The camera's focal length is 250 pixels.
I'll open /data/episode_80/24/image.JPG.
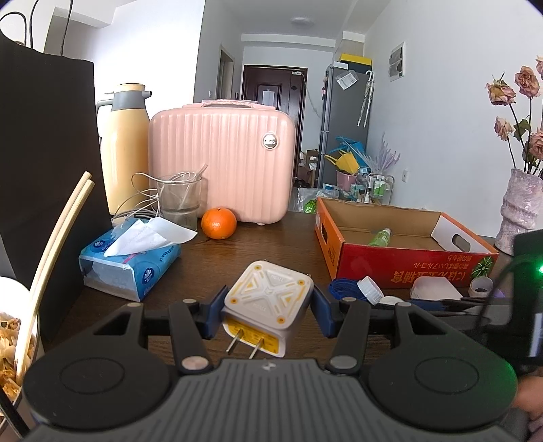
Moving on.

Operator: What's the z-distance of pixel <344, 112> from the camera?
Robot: 2.75 meters
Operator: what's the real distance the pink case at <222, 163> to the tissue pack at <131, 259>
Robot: 0.27 meters
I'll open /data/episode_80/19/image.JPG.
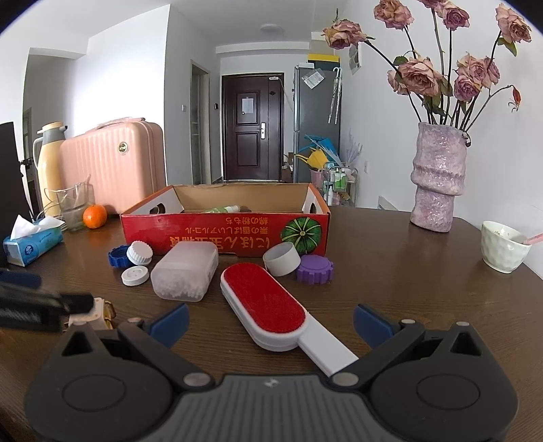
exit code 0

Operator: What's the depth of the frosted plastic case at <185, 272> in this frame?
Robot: 0.27 meters
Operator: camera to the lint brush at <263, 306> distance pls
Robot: 0.23 meters
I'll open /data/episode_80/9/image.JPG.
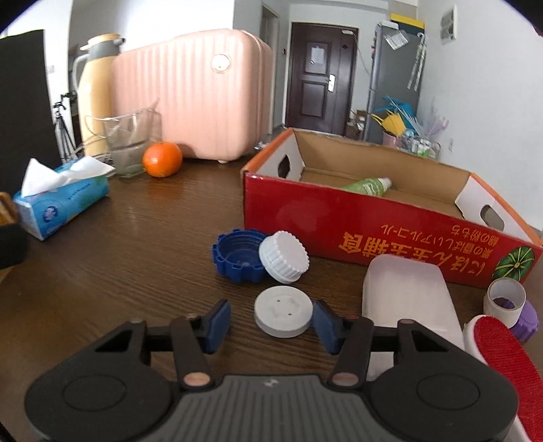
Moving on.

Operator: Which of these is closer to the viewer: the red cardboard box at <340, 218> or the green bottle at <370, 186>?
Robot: the red cardboard box
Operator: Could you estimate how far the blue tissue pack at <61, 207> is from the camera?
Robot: 0.23 meters
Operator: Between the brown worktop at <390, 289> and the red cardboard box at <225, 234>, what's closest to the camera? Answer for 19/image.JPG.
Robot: the brown worktop
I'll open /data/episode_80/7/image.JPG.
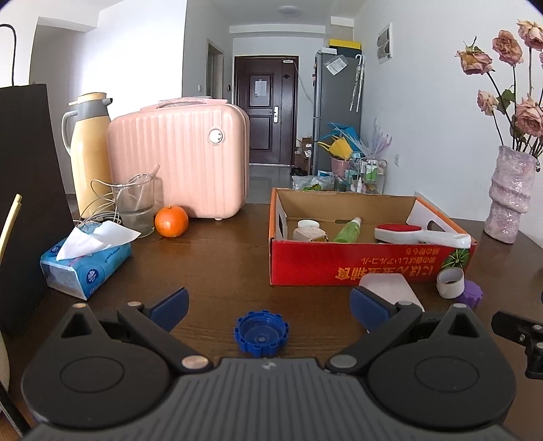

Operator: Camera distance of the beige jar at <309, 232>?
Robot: 0.41 meters
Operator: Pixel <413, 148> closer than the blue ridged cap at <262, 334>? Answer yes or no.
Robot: no
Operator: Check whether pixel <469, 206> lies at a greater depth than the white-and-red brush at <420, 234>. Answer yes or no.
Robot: yes
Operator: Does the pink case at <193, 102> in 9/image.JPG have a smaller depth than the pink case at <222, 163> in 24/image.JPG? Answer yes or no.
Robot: yes
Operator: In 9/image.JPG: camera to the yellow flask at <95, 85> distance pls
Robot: 0.36 meters
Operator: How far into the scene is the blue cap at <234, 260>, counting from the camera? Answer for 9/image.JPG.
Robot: 0.20 meters
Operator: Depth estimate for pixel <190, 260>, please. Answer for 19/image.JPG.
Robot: 0.29 meters
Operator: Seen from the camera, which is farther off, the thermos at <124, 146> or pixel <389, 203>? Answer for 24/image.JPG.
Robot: pixel <389, 203>
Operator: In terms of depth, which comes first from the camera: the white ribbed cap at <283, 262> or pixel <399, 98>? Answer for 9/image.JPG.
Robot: the white ribbed cap at <283, 262>
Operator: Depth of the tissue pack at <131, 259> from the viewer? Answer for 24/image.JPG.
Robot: 0.27 meters
